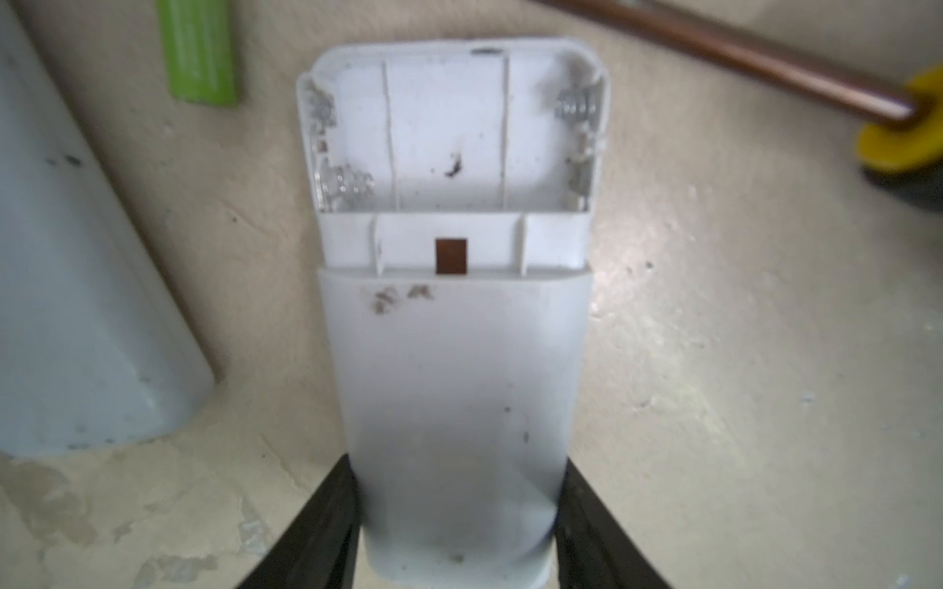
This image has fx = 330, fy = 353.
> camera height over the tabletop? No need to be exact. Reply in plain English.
It's 74 mm up.
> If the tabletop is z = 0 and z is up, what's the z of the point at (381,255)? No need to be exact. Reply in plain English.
Its height is 15 mm.
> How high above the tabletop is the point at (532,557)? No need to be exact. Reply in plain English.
Its height is 19 mm.
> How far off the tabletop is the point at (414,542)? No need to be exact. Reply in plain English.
It's 19 mm up.
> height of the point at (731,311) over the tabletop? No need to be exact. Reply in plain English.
It's 0 mm up.
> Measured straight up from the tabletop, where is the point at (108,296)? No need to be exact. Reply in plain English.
Its height is 15 mm.
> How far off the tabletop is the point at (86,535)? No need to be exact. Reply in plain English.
It's 0 mm up.
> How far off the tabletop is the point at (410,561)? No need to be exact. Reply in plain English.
It's 19 mm up.
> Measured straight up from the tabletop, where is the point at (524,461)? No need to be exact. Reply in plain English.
It's 20 mm up.
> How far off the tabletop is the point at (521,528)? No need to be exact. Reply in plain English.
Its height is 20 mm.
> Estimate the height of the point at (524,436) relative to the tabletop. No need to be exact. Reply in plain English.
Its height is 20 mm.
